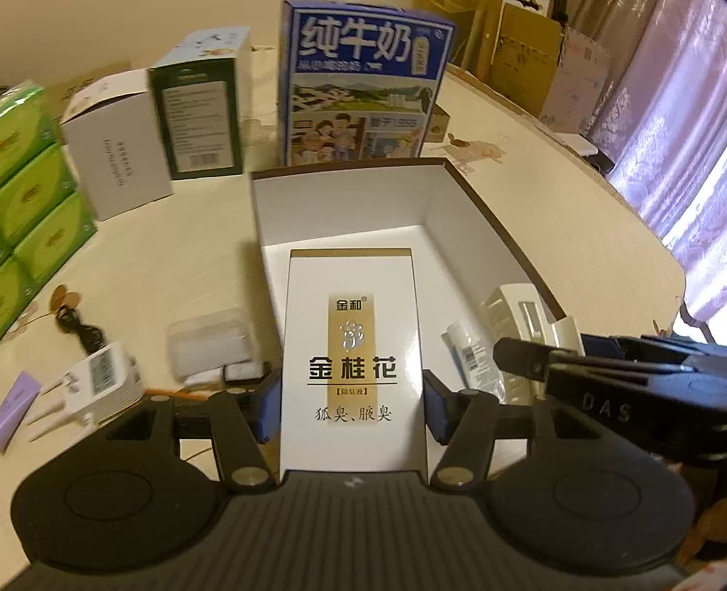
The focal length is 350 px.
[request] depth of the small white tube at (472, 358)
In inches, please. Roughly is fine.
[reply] around 14 inches
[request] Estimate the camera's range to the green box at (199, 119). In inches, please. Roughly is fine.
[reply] around 17 inches
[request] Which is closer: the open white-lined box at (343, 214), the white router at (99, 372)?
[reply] the white router
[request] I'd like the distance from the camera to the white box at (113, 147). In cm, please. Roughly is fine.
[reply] around 35 centimetres
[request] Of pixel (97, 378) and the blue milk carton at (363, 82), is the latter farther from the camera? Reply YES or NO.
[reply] YES
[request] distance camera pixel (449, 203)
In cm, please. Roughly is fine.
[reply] around 43 centimetres
